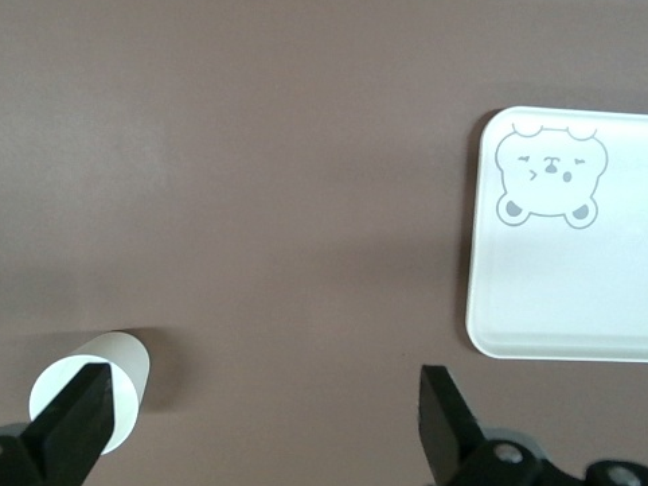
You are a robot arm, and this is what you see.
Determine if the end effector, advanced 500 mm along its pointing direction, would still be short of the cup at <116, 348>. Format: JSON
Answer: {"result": false}
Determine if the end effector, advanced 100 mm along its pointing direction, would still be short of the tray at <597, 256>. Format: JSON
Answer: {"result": true}
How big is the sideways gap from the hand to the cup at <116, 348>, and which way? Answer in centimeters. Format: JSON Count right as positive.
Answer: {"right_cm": -13.3}
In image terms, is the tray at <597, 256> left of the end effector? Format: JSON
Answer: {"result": false}
